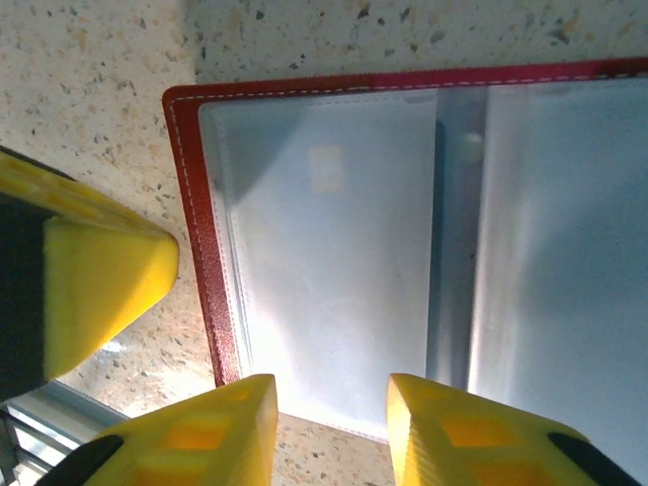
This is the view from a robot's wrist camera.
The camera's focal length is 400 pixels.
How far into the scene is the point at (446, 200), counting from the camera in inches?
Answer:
The camera is 3.6 inches from the point at (446, 200).
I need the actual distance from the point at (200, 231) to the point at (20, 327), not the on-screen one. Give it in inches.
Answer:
They're about 2.2 inches apart.
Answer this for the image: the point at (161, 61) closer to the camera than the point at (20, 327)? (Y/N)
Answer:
N
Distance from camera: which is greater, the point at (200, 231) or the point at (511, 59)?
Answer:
I'd go with the point at (200, 231).
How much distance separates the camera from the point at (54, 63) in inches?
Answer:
Around 4.9 inches.
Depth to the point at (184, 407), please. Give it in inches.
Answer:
Its depth is about 2.9 inches.
